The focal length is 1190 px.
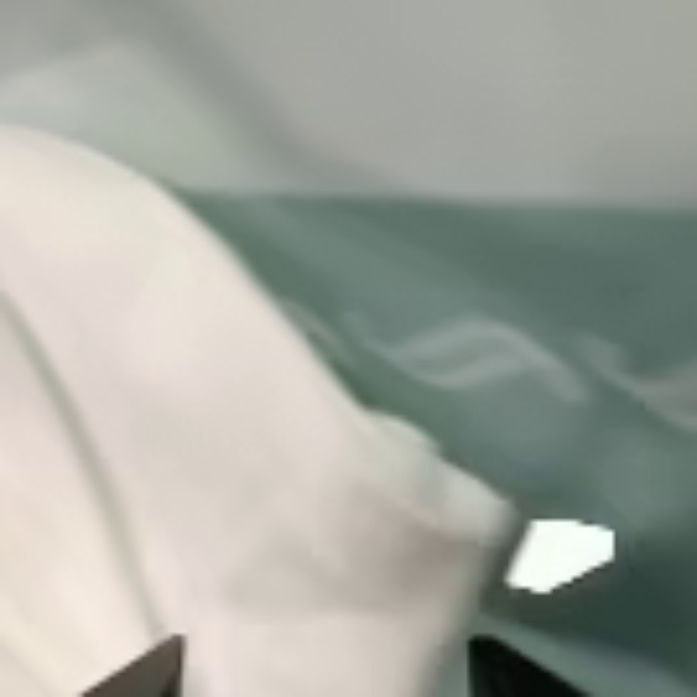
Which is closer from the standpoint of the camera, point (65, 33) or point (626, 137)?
point (626, 137)

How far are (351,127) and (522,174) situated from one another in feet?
0.08

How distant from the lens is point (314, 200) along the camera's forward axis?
0.16 meters

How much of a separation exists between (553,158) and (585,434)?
0.114ft

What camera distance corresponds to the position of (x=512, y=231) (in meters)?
0.15

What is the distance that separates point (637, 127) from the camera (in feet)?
0.43

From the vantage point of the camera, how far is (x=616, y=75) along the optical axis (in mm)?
131

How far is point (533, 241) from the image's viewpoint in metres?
0.14

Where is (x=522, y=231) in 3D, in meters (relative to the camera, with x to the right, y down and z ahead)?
(0.021, -0.014, 0.145)

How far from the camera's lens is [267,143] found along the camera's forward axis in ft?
0.54

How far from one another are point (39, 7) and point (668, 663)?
13.2 cm

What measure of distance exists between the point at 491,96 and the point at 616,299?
2.8cm

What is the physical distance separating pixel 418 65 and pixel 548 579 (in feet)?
0.23

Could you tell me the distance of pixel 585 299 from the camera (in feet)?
0.47

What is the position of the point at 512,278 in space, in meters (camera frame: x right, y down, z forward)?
(0.020, -0.009, 0.148)

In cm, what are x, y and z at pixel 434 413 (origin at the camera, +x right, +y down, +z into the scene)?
(1.2, 0.9, 16.6)

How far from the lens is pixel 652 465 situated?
14.6cm

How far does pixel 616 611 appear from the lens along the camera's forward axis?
158mm
